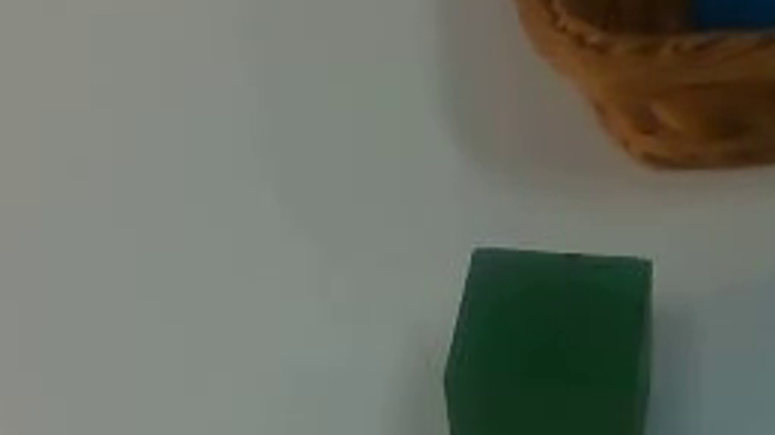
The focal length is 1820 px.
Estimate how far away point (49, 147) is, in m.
0.60
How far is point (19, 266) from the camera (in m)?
0.57
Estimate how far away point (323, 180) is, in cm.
59.1
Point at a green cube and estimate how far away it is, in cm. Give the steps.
Location: (549, 359)
Endpoints: (445, 369), (647, 383)
Apparent size = √((647 − 445)² + (383 − 369)²) = 202 px
Actual size ≈ 5.2 cm
Depth = focal length × actual size ÷ apparent size = 1820 × 5.2 ÷ 202 = 46.9 cm
